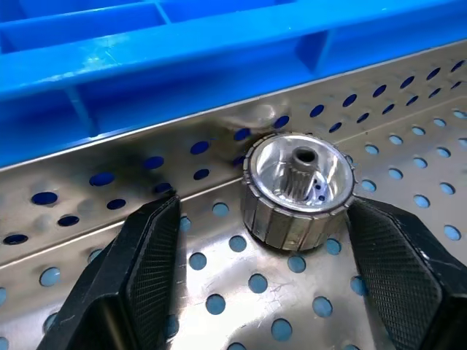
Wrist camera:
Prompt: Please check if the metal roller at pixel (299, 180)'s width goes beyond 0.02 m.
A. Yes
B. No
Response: A

